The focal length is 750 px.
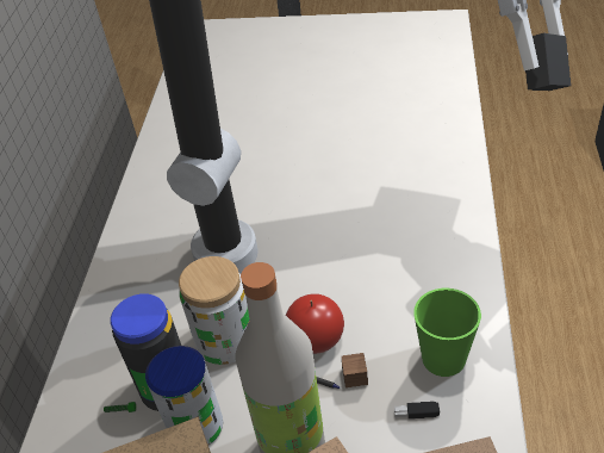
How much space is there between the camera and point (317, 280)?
1.04 meters

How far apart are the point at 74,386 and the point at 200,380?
241 mm

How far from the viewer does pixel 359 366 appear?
35.39 inches

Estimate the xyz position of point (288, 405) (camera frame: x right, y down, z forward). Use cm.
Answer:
(-1.3, 17.7, 73.3)

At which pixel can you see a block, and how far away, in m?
(354, 370), 0.896 m

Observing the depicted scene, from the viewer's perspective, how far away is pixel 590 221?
6.863 feet

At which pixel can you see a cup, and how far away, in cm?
(446, 321), 92.2 cm

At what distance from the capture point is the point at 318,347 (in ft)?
3.01

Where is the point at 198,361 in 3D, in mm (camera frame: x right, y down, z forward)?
(-113, 147, 811)

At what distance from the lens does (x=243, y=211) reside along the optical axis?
1.16 meters

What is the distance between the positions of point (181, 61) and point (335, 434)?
1.507ft

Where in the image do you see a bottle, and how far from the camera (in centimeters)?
(276, 374), 70.1 centimeters

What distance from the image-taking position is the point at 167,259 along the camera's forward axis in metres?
1.10

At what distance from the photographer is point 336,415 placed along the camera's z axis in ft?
2.91

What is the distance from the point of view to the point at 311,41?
4.891 feet
